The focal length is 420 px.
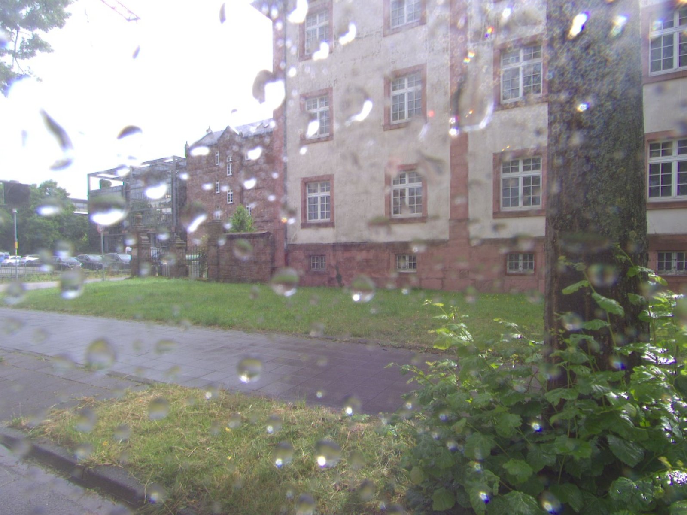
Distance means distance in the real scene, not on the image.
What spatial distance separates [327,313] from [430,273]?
7.11m

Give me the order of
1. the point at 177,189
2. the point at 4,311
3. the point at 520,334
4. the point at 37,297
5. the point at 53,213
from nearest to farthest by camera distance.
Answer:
1. the point at 520,334
2. the point at 4,311
3. the point at 37,297
4. the point at 177,189
5. the point at 53,213

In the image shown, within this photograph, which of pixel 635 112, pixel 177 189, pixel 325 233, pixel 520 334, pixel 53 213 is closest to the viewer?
pixel 635 112

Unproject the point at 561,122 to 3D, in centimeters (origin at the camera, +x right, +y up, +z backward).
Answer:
(105, 62, -211)

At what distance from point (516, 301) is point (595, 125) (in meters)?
8.99

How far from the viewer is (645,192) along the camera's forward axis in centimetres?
195

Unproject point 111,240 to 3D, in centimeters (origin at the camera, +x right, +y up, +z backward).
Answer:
(-4334, 311, -7617)

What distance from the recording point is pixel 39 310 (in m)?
10.6

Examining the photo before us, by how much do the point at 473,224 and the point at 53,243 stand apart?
7852cm

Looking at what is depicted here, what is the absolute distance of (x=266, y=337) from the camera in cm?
700

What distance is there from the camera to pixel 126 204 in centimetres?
7423

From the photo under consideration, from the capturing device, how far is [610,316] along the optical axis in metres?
1.92

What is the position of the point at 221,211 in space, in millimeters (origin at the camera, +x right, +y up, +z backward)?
(-17946, 6476, -60934)

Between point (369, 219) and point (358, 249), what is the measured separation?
1149 millimetres

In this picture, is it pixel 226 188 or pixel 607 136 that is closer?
pixel 607 136

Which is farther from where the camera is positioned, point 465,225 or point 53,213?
point 53,213

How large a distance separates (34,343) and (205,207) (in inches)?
2359

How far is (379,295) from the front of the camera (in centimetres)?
1208

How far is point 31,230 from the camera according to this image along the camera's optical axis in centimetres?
7103

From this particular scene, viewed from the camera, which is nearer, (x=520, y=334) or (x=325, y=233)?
(x=520, y=334)

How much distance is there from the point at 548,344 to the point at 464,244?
28.9ft

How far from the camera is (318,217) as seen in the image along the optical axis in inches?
799

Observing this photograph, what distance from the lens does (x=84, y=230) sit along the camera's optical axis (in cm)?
7633
